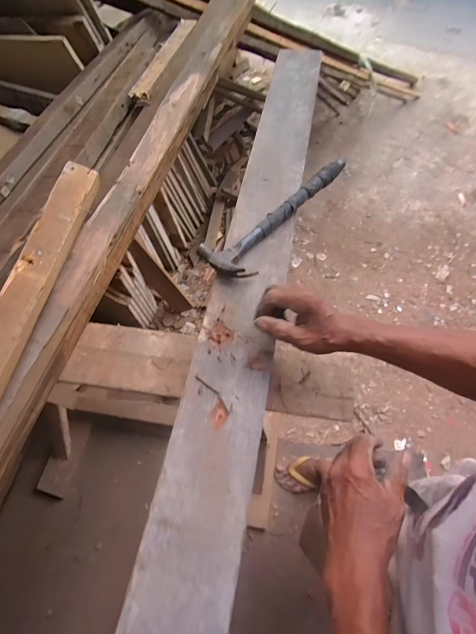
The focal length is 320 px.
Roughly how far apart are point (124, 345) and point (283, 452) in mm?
855

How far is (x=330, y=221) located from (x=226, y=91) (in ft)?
2.768

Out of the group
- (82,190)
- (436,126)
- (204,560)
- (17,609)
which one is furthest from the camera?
(436,126)

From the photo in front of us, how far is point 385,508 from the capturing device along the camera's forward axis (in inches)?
13.92

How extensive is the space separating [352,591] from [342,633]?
0.030 metres

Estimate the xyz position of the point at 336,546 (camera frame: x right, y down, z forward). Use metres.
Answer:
(0.100, 0.230, 0.346)

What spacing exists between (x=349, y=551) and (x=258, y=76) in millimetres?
2591

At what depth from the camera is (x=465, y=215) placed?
152.1 centimetres

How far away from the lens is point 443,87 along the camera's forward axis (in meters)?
1.711

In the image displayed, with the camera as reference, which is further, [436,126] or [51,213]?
[436,126]

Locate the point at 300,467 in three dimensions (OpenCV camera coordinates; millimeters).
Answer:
(211, 504, 1133)

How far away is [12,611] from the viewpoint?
1068 millimetres

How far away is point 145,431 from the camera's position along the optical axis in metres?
1.221

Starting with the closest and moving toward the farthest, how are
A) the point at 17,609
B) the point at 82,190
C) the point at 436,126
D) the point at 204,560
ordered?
1. the point at 204,560
2. the point at 82,190
3. the point at 17,609
4. the point at 436,126

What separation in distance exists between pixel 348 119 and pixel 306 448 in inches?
74.68

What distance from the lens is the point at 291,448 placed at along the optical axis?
1216mm

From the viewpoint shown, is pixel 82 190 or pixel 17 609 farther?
pixel 17 609

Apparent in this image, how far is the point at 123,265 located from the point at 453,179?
5.495 ft

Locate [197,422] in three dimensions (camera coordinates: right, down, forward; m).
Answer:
(-0.055, 0.141, 0.453)

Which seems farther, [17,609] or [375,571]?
[17,609]

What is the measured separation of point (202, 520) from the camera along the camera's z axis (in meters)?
0.404

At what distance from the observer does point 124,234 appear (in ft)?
2.012

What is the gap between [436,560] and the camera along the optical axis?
263 millimetres
